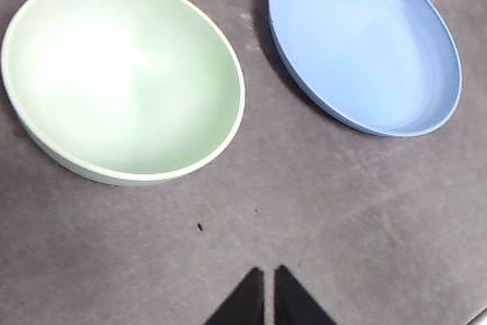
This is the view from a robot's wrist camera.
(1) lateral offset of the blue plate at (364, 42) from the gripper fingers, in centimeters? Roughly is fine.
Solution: 9 cm right
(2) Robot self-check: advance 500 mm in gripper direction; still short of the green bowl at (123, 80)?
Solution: no
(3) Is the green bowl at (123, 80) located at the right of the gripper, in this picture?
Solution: no
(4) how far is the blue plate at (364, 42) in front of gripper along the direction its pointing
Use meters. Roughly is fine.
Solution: 0.38 m
